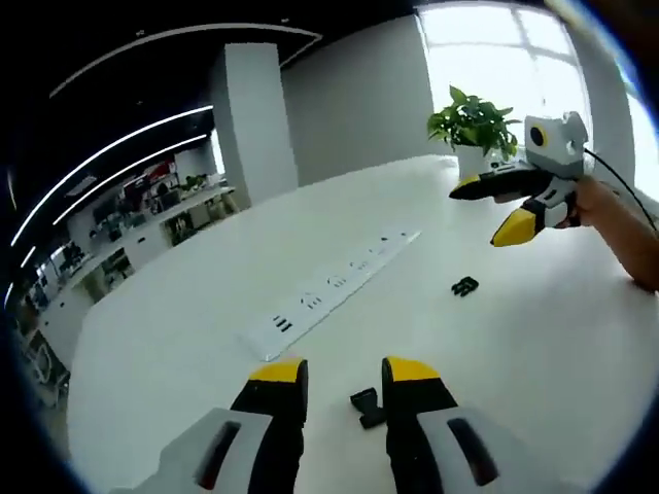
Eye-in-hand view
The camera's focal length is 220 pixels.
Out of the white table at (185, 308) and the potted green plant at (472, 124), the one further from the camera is the potted green plant.
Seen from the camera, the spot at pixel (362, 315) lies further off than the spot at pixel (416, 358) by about 0.053m.
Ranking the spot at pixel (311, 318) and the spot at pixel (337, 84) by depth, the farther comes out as the spot at pixel (337, 84).
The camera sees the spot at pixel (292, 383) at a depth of 0.077m.
